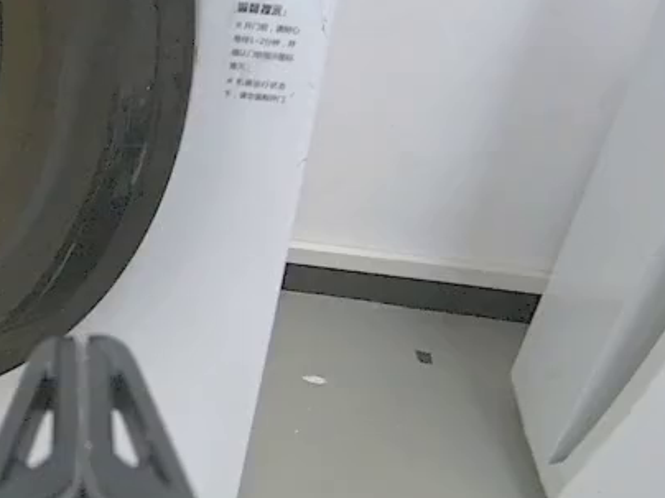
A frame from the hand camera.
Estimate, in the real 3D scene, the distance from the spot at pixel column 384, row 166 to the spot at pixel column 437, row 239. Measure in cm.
Approx. 11.3 centimetres.
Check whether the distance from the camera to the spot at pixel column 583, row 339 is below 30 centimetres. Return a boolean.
False
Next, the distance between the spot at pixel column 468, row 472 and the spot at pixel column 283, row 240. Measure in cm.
Approx. 49.8 centimetres.
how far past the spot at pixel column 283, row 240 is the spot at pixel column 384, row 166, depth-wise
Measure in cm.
Approx. 53.3 centimetres.
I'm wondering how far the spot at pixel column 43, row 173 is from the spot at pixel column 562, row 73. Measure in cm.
Approx. 66.6 centimetres.
